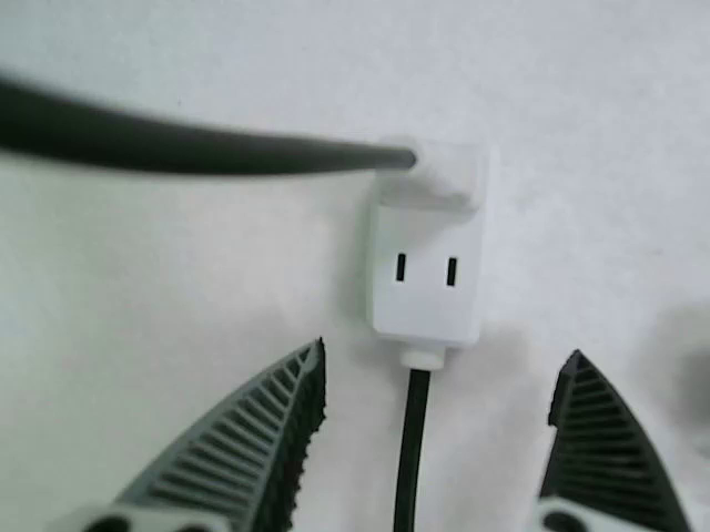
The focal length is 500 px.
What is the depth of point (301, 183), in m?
0.14
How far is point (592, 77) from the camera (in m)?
0.13
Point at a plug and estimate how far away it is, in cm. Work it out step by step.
Position in the image: (427, 213)
Edges: (368, 253), (480, 258)
Span in the image = sqrt((480 - 368)^2 + (258 - 253)^2) = 112 px
Real span ≈ 2.9 cm
Distance from the camera = focal length * real span / span in the image = 500 * 2.9 / 112 = 12.9 cm
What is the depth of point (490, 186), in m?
0.13
